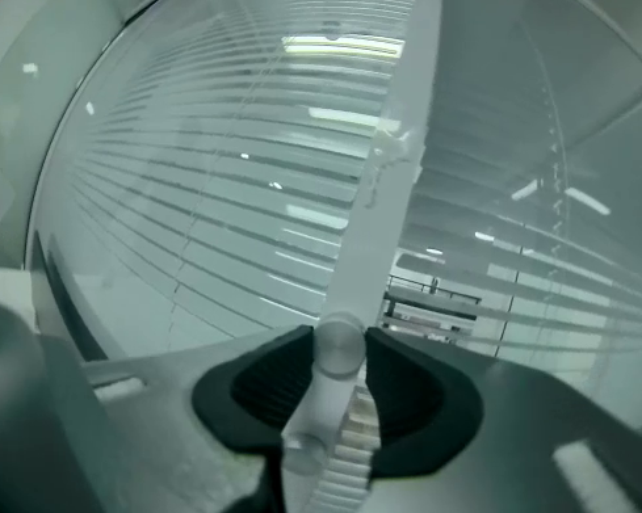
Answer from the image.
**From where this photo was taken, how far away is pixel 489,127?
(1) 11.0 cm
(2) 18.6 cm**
1

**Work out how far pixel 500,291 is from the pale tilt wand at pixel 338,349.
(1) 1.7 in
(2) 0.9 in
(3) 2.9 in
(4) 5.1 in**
4

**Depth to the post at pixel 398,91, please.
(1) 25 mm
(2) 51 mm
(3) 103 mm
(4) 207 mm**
3

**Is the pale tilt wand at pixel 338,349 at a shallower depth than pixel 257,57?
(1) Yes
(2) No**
1

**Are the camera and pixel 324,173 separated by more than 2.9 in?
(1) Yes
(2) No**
1

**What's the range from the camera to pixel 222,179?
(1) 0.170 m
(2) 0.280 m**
1

